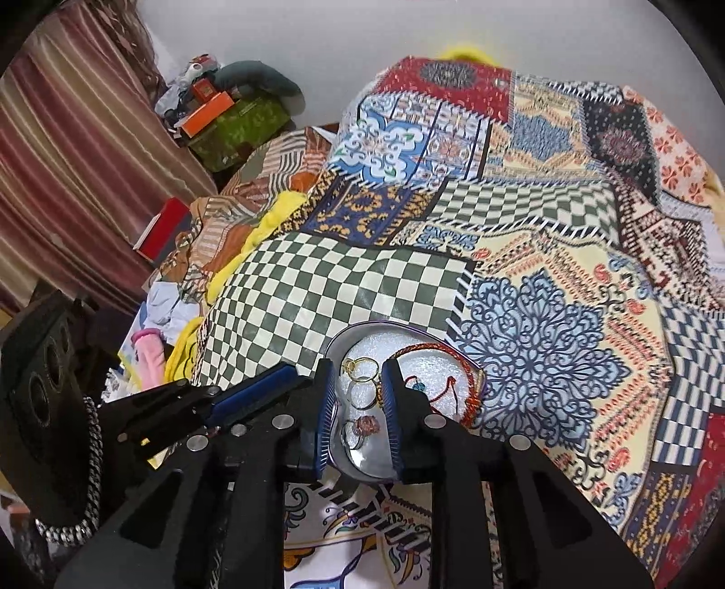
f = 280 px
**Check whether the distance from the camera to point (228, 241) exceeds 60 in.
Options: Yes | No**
No

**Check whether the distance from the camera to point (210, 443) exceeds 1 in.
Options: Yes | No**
Yes

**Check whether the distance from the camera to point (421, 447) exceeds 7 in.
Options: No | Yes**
No

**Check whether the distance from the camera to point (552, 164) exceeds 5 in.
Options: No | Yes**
Yes

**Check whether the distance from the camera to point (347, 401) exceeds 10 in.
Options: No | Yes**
No

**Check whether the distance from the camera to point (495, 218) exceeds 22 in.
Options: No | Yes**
No

